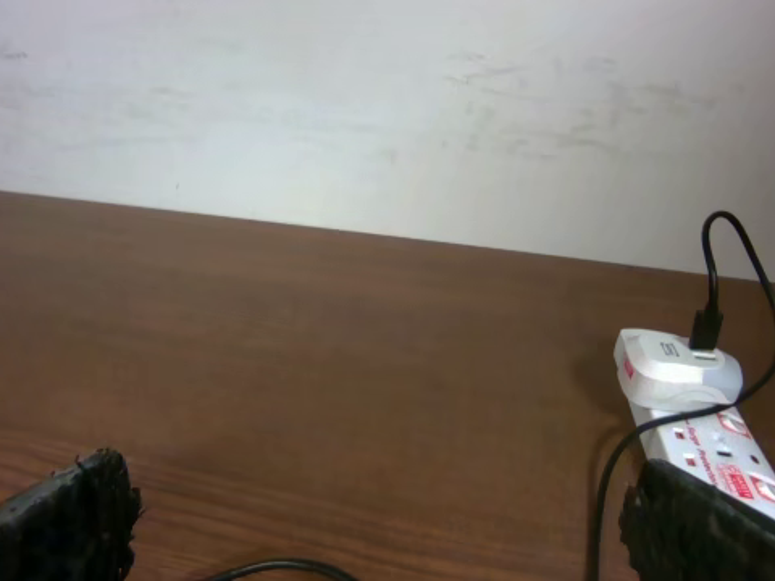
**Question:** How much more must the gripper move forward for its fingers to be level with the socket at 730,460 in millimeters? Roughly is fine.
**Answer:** 165

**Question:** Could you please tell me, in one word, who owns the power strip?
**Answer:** Unknown

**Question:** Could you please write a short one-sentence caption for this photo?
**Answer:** A white power strip with a black cable plugged in sits on a brown wooden surface by a pale wall.

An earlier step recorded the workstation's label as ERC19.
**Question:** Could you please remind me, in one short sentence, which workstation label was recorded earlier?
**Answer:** The workstation label recorded earlier was ERC19.

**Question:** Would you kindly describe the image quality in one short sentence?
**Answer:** The image is somewhat soft and grainy, but the main objects are still recognisable.

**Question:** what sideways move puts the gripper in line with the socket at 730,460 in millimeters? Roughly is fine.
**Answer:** 201 to the right

